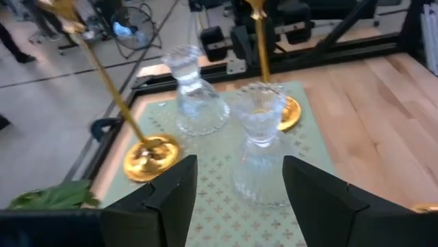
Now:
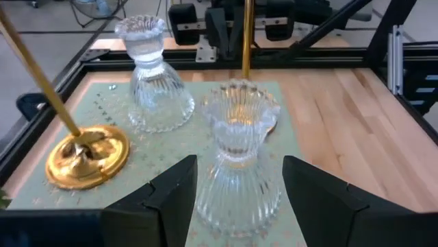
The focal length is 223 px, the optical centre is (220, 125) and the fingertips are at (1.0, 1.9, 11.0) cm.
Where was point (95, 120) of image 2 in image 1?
[152, 131]
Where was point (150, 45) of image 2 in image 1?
[189, 67]
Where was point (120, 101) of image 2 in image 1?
[170, 115]
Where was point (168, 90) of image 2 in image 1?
[206, 101]
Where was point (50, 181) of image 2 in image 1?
[128, 177]
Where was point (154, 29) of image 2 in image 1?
[190, 55]
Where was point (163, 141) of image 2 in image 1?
[206, 141]
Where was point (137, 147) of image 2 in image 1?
[187, 148]
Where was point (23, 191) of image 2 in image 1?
[112, 185]
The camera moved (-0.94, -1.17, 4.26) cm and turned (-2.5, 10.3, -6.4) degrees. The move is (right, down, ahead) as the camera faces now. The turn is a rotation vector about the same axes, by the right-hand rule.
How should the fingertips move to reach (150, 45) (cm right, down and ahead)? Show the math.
Same point in image 1: (189, 67)
Lens distortion: small
With the camera's turn undone = (189, 67) rotated by (2.5, -10.3, 6.4) degrees = (154, 48)
Disparity in x = 154 - 150 = 4 px, too small to triangulate
Depth ≈ 17.7 cm
Right of the camera ≈ -5.7 cm
Down from the camera ≈ -6.4 cm
From the fingertips = (right, down, depth) - fingertips = (-5.7, -6.4, 17.7) - (1.0, 1.9, 11.0) = (-6.7, -8.3, 6.7) cm
Between the fingers? no
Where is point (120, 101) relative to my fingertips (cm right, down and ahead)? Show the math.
Same point in image 1: (170, 115)
Lens distortion: small
With the camera's turn undone = (170, 115) rotated by (2.5, -10.3, 6.4) degrees = (128, 96)
Disparity in x = 128 - 120 = 8 px, too small to triangulate
Depth ≈ 24.3 cm
Right of the camera = (x - centre x) · depth / focal length = (120 - 220) · 24.3 / 223 = -10.9 cm
Down from the camera = (y - centre y) · depth / focal length = (101 - 125) · 24.3 / 223 = -2.6 cm
From the fingertips = (right, down, depth) - fingertips = (-10.9, -2.6, 24.3) - (1.0, 1.9, 11.0) = (-11.9, -4.5, 13.3) cm
Between the fingers? no
